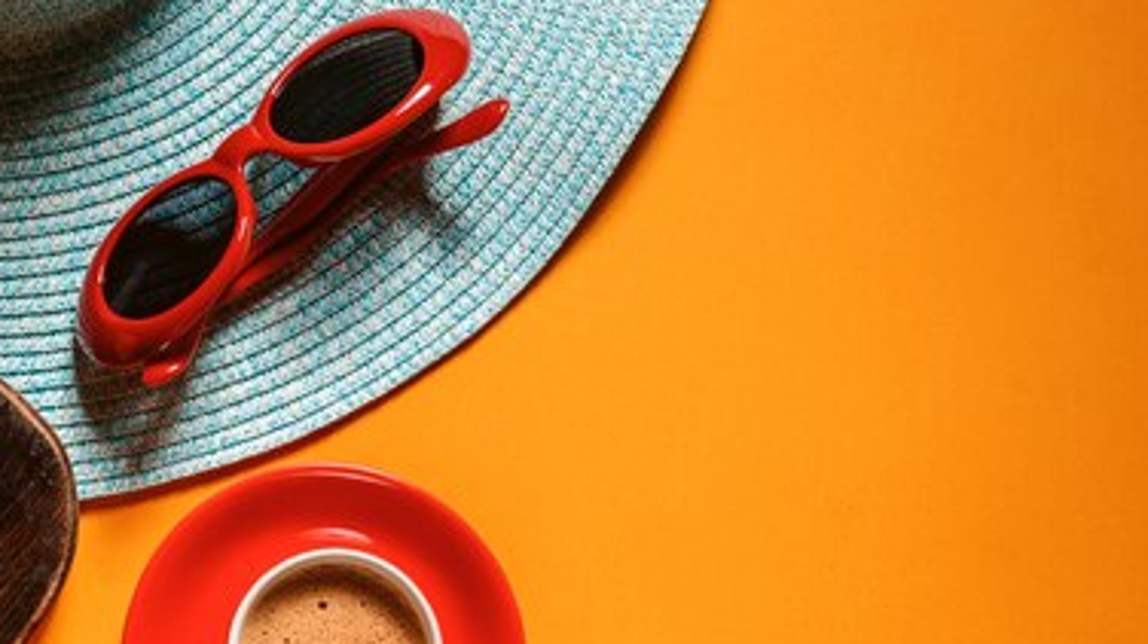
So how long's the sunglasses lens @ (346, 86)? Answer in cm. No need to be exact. Maybe 5 centimetres.
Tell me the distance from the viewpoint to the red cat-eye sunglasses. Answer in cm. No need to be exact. I'd estimate 88 centimetres.
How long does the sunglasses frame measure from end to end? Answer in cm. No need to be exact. Approximately 14 centimetres.
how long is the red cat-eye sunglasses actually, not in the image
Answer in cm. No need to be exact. Estimated 15 centimetres.
